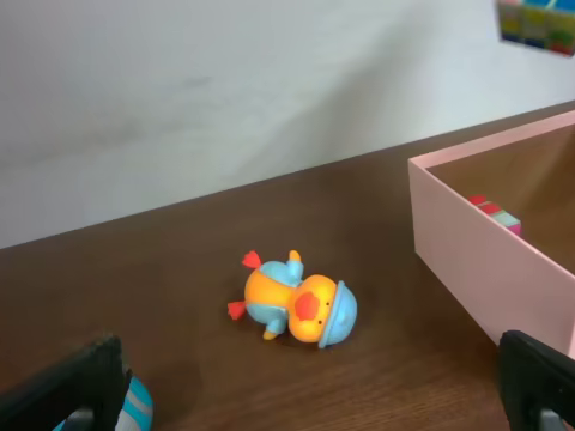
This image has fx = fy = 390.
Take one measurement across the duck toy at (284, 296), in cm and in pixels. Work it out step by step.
Actual size ≈ 9.7 cm
Edges: (245, 283), (355, 321)
Size in pixels = √((355 − 245)² + (321 − 283)²) = 116 px
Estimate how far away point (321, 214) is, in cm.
49.5
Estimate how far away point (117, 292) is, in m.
0.433
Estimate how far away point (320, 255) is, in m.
0.421
